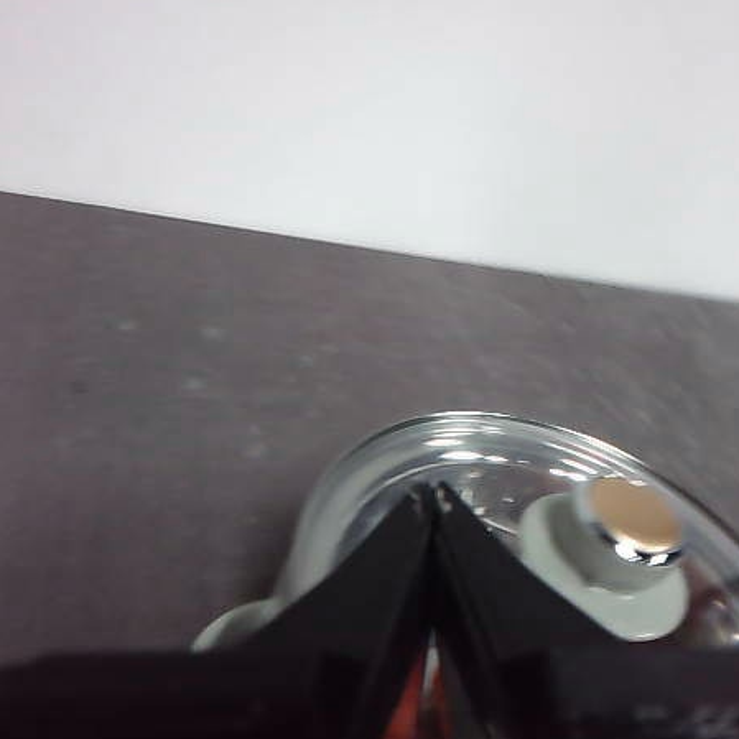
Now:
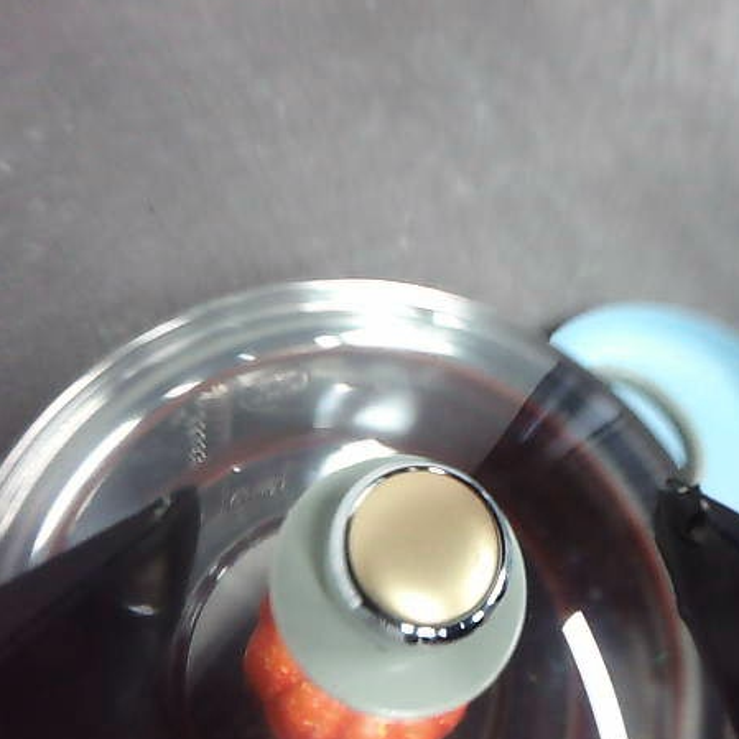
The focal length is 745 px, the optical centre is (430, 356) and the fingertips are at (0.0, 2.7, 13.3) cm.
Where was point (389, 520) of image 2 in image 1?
[612, 500]
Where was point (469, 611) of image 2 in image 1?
[661, 552]
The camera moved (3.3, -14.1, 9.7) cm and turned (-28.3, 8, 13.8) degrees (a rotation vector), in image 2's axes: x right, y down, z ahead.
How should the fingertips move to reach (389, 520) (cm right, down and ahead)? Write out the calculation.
In image 1: (612, 500)
Lens distortion: small
Without the rotation = (612, 500) rotated by (28.3, -8, -13.8) degrees = (493, 90)
Parallax in y = 90 − 520 = -430 px
Pixels from centre = 90 − 356 = -266 px
Depth = (focal length × move down − pixels from centre × move ahead) ÷ parallax = (745 × (-14.1) − (-266) × 9.7) ÷ (-430) = (-10504.5 − (-2580.2)) ÷ (-430) = -7924.3 ÷ (-430) = 18.4 cm
Right of the camera = (x − centre x) × depth ÷ focal length = (389 − 430) × 18.4 ÷ 745 = -1.0 cm
Down from the camera = (y − centre y) × depth ÷ focal length = (520 − 356) × 18.4 ÷ 745 = 4.1 cm
Offset = (right, down, depth) − fingertips = (-1.0, 4.1, 18.4) − (0.0, 2.7, 13.3) = (-1.0, 1.4, 5.1) cm
If I closed now, would that point be between the fingertips? no
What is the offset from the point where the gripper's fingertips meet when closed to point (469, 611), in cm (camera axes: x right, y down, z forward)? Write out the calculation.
In image 1: (661, 552)
Lens distortion: small
Without the rotation = (661, 552) rotated by (28.3, -8, -13.8) degrees = (546, 131)
Parallax in y = 131 − 611 = -480 px
Pixels from centre = 131 − 356 = -225 px
Depth = (focal length × move down − pixels from centre × move ahead) ÷ parallax = (745 × (-14.1) − (-225) × 9.7) ÷ (-480) = (-10504.5 − (-2182.5)) ÷ (-480) = -8322 ÷ (-480) = 17.3 cm
Right of the camera = (x − centre x) × depth ÷ focal length = (469 − 430) × 17.3 ÷ 745 = 0.9 cm
Down from the camera = (y − centre y) × depth ÷ focal length = (611 − 356) × 17.3 ÷ 745 = 5.9 cm
Offset = (right, down, depth) − fingertips = (0.9, 5.9, 17.3) − (0.0, 2.7, 13.3) = (0.9, 3.2, 4.0) cm
If I closed now, would that point be between the fingertips? no
